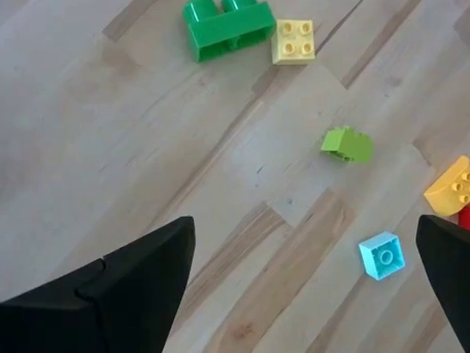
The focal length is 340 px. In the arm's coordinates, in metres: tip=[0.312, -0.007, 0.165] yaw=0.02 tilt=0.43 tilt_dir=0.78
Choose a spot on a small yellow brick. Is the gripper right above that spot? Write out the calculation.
Small yellow brick: at (293, 44)
Going straight down, the gripper lands at: (224, 181)
Offset right in the image ≈ 0.053 m
Offset up in the image ≈ 0.111 m
Image right, in the arm's axes = (cos(yaw), sin(yaw)) = (cos(0.02), sin(0.02)) = (1.000, 0.020)
Image up, in the arm's axes = (-sin(yaw), cos(yaw)) = (-0.020, 1.000)
Move = offset right * image right + offset up * image up = 0.053 * (1.000, 0.020) + 0.111 * (-0.020, 1.000) = (0.051, 0.112) m
Goal = tip + move = (0.312, -0.007) + (0.051, 0.112) = (0.363, 0.105) m
Distance to move = sqrt(0.051^2 + 0.112^2) = 0.123 m
Lined up (within 0.02 m)? 0.123 >= 0.02, so no
